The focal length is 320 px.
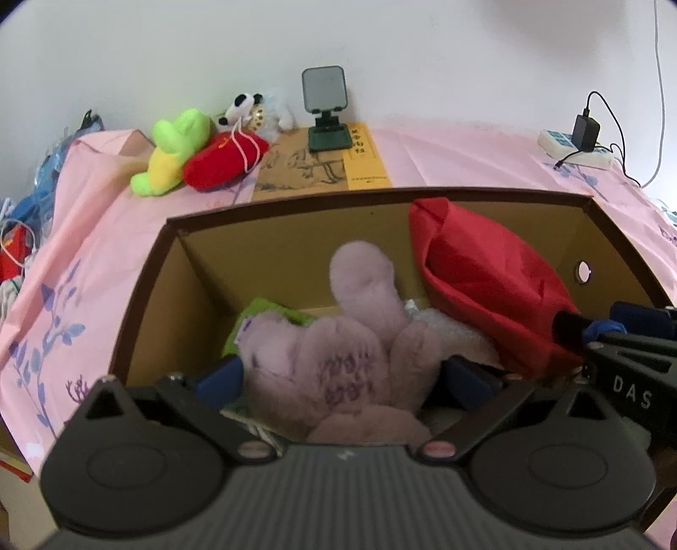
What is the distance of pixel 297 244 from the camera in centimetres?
20.7

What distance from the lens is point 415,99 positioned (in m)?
0.506

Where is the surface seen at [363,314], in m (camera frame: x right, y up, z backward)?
(0.009, -0.017, -0.160)

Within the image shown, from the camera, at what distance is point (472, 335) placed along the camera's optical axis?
159mm

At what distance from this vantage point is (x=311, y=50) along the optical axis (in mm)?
431

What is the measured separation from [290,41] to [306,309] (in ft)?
1.507

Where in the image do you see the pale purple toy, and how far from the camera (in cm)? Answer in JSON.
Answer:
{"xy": [339, 360], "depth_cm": 13.7}

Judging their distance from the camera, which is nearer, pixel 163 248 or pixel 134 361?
pixel 134 361

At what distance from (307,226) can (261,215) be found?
0.099 feet

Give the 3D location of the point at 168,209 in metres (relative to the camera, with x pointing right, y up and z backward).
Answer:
(-0.261, 0.105, -0.400)

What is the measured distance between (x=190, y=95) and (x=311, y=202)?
482 millimetres

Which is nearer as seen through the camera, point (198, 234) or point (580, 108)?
point (198, 234)

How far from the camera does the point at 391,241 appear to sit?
0.693 feet

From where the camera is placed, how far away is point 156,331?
0.152m

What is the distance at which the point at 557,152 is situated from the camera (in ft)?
1.505

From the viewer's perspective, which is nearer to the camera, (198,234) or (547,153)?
(198,234)

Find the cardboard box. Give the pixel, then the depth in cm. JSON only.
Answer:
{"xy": [148, 271], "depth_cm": 15.5}

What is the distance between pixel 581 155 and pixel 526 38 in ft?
0.829

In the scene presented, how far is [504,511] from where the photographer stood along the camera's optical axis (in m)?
0.037
